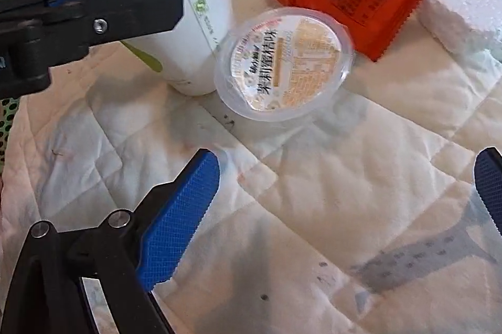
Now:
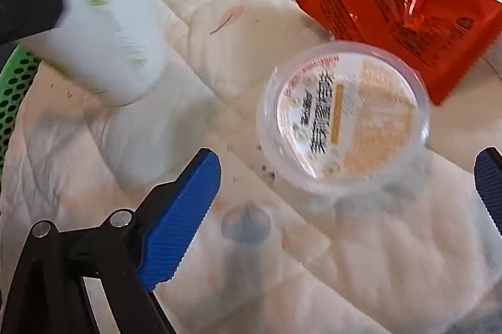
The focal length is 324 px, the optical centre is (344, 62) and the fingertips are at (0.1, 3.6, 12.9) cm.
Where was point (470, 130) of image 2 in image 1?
[402, 81]
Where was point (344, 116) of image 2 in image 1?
[284, 63]
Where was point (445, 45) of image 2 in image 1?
[372, 5]
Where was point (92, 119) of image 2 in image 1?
[91, 94]
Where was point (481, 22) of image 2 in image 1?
out of view
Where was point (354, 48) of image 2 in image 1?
[295, 12]
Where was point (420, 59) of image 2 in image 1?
[352, 19]
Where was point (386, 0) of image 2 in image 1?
out of view
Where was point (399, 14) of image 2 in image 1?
out of view
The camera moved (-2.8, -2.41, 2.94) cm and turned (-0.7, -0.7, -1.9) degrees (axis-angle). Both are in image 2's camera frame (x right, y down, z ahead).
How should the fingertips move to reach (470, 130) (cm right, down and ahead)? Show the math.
Same point in image 1: (402, 81)
Lens distortion: too large to triangulate
Estimated depth ~ 14.7 cm
Right of the camera ~ 6.2 cm
Down from the camera ~ 3.3 cm
Offset = (right, down, depth) - fingertips = (6.2, 3.3, 14.7) - (0.1, 3.6, 12.9) = (6.1, -0.3, 1.8) cm
Would the fingertips close on that exact spot? no
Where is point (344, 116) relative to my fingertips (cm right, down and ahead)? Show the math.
Same point in image 1: (284, 63)
Lens distortion: small
Corrected for the turn = (284, 63) rotated by (0.7, 0.7, 1.9) degrees = (288, 57)
Parallax in y = 57 - 116 = -59 px
Pixels from centre = 57 - 62 = -5 px
Depth = (focal length * move down - pixels from centre * move ahead) / parallax = (324 * (-2.41) - (-5) * 2.94) / (-59) = (-780.84 - (-14.7)) / (-59) = -766.14 / (-59) = 13.0 cm
Right of the camera = (x - centre x) * depth / focal length = (344 - 344) * 13.0 / 324 = 0.0 cm
Down from the camera = (y - centre y) * depth / focal length = (116 - 62) * 13.0 / 324 = 2.2 cm
Offset = (right, down, depth) - fingertips = (0.0, 2.2, 13.0) - (0.1, 3.6, 12.9) = (-0.1, -1.4, 0.1) cm
Would the fingertips close on that exact spot? maybe
